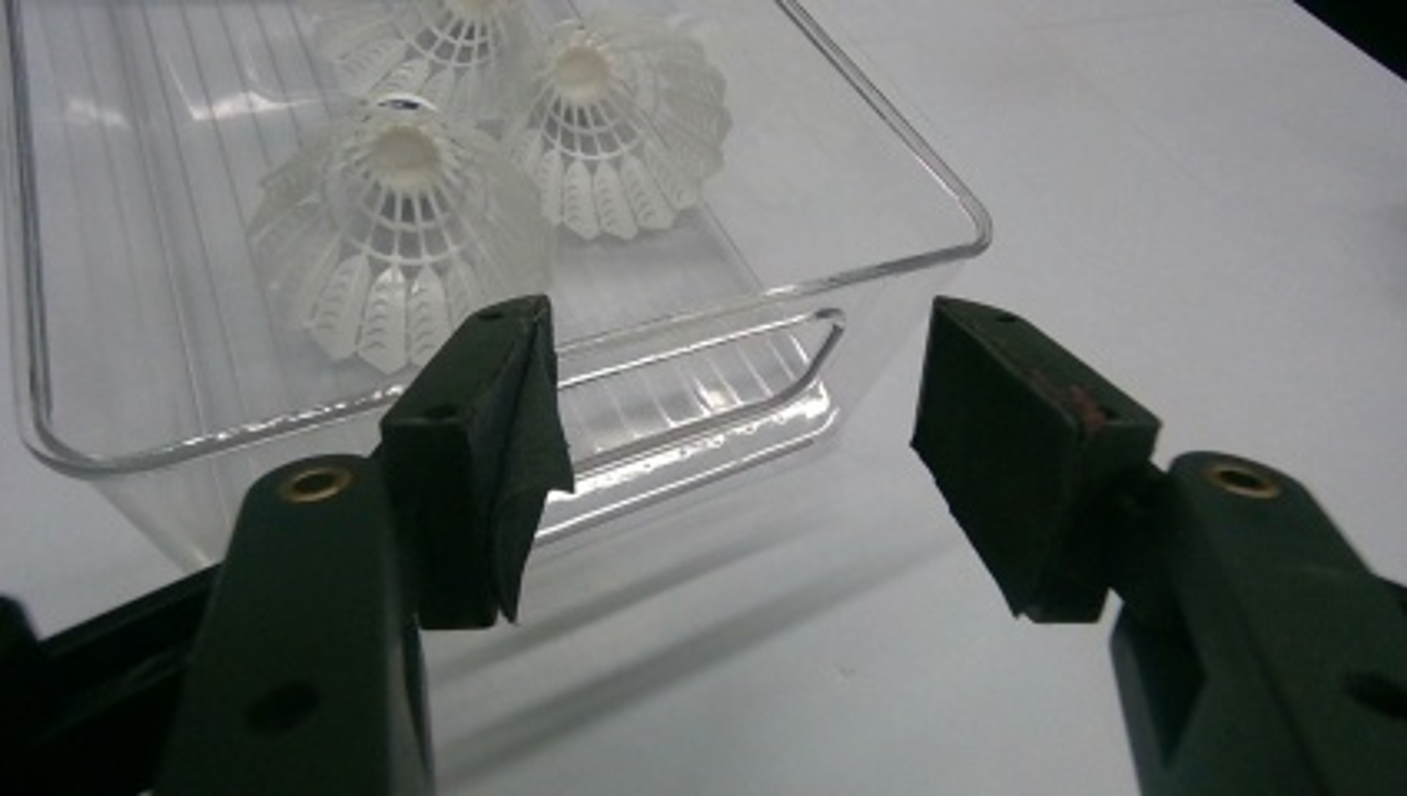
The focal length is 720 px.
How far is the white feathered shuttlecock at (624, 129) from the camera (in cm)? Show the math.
Real size ≈ 6.3 cm
Endpoints: (528, 86), (716, 170)
Size in pixels = √((716 − 528)² + (170 − 86)²) = 206 px
Depth = focal length × real size / size in pixels = 720 × 6.3 / 206 = 22.0 cm
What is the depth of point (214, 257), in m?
0.187
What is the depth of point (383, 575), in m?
0.062
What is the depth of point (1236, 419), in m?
0.249
